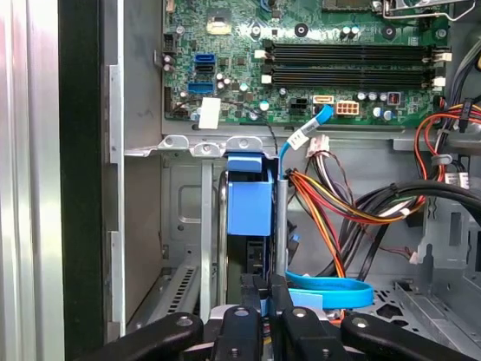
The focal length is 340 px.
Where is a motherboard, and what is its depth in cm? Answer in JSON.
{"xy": [276, 30], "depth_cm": 29.9}
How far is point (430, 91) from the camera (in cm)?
29.8
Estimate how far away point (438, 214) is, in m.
0.26
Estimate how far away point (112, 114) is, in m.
0.16
